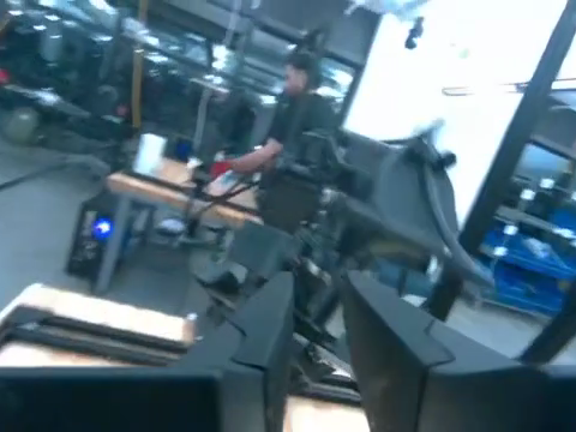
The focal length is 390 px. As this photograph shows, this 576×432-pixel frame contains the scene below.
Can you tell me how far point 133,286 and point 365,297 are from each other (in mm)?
2478

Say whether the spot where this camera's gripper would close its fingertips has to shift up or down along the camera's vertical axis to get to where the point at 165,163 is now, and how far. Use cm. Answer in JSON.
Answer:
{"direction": "up", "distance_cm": 34.7}

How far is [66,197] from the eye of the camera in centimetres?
368.2

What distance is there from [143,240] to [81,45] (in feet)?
8.59

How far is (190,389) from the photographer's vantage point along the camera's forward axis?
0.112ft

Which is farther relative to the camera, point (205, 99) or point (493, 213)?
point (205, 99)

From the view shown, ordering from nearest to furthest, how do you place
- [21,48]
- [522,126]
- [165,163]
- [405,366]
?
1. [405,366]
2. [522,126]
3. [165,163]
4. [21,48]

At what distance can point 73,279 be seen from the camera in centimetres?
243.9

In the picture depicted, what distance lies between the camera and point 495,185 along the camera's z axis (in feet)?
2.27

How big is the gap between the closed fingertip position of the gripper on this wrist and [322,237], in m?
0.22

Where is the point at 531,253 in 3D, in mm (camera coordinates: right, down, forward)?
(2770, 431, 4414)

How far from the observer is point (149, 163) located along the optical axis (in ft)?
6.75

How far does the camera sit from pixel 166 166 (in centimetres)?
235.9

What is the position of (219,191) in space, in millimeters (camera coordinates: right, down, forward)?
(-382, -136, 2157)

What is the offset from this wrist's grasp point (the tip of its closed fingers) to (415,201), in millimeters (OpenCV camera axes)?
(86, -31, 181)

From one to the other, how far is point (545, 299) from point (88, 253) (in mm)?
4889

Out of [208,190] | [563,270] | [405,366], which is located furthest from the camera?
[563,270]

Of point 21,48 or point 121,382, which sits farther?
point 21,48

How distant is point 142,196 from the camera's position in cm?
181.7

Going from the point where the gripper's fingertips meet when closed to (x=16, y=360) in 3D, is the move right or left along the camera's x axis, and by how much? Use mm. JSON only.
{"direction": "left", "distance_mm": 427}

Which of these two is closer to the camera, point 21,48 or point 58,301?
point 58,301

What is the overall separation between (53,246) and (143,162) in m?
1.23

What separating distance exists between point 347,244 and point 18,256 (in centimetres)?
279.3

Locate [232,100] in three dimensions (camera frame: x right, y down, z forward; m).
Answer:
(-0.636, -1.318, 4.434)

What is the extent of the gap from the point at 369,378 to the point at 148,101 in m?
4.76

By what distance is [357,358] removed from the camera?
0.09m

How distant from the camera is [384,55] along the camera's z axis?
174.88 inches
